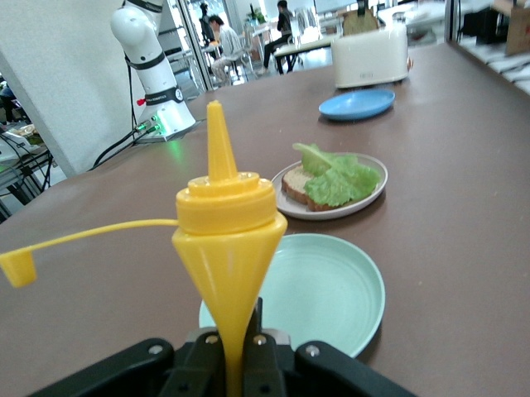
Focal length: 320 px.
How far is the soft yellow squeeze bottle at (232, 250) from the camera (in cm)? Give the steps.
Actual span ≈ 3.6 cm
Edges: (173, 235), (270, 261)
Apparent span = √((270 - 173)² + (261 - 235)²) = 100 px
Distance = focal length · actual span / apparent span = 320 · 3.6 / 100 = 11.5 cm
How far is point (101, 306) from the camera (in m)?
0.43
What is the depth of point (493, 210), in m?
0.41
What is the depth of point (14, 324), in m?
0.44
